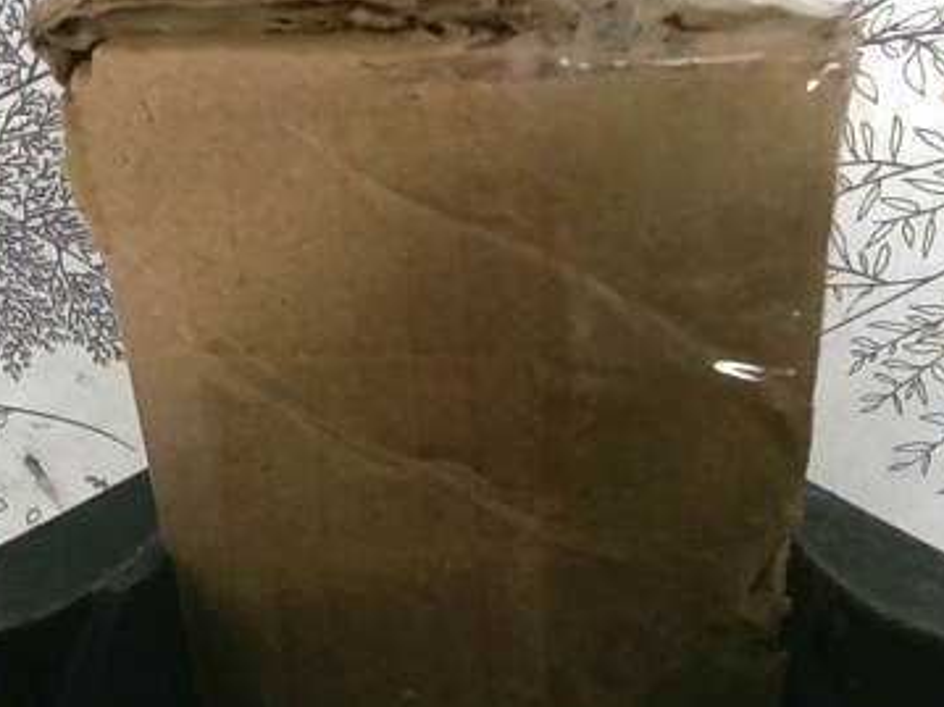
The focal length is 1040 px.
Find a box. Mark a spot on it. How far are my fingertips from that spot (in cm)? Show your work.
Where the fingertips would meet: at (482, 407), depth ≈ 14.9 cm
Box: at (456, 219), depth ≈ 6.9 cm
Ahead = object depth − fingertip depth = 6.9 − 14.9 = -8.0 cm
Right of the fingertips ≈ -0.1 cm
Down from the fingertips ≈ -2.2 cm
Total distance = √(ahead² + right² + down²) = √((-8.0)² + (-0.1)² + (-2.2)²) = 8.3 cm
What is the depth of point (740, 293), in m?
0.074
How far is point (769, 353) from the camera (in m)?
0.076
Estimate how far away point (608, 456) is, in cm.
7.6
